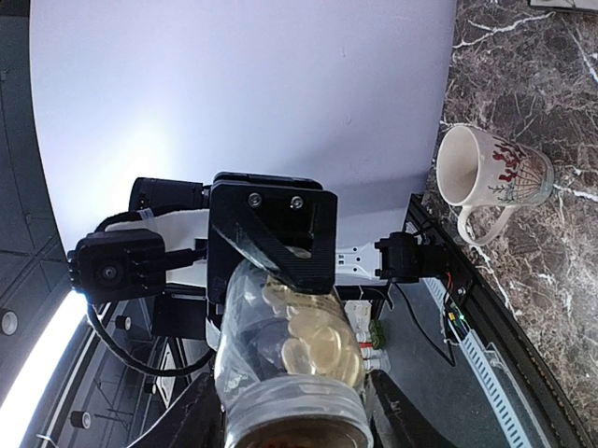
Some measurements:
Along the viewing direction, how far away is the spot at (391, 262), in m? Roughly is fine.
It's about 0.51 meters away.
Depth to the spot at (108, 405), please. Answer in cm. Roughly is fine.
The camera is 351 centimeters from the spot at (108, 405).
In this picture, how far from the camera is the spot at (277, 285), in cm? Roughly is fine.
Somewhere near 11 centimeters.
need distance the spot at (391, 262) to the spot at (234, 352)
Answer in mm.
Straight line: 464 millimeters.
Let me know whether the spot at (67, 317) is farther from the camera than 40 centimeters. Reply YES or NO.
YES
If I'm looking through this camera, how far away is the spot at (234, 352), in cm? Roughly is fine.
Roughly 9 centimeters.
